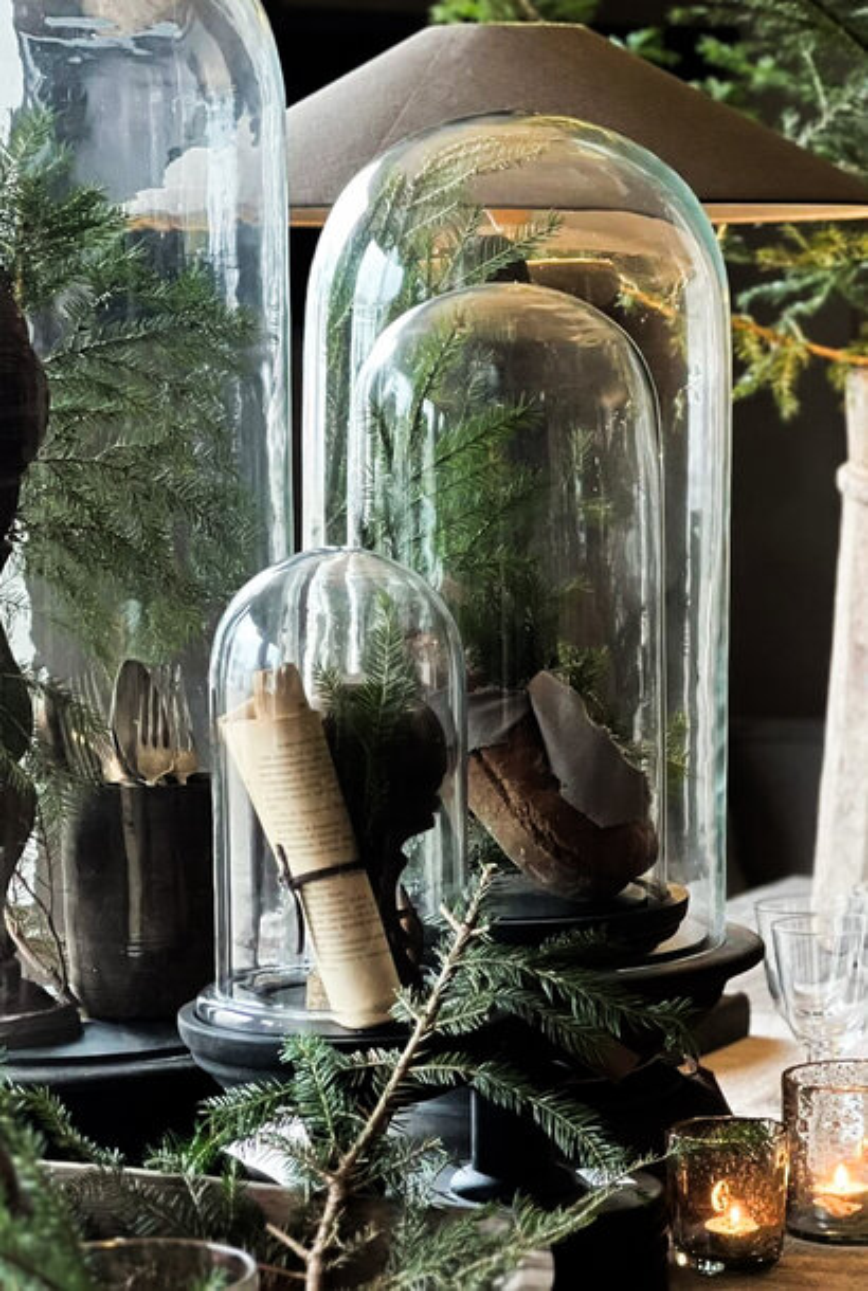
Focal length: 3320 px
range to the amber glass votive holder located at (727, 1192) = 1.60 m.
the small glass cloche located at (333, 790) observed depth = 1.54 m.
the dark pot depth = 1.76 m.
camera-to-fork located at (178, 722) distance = 1.79 m.
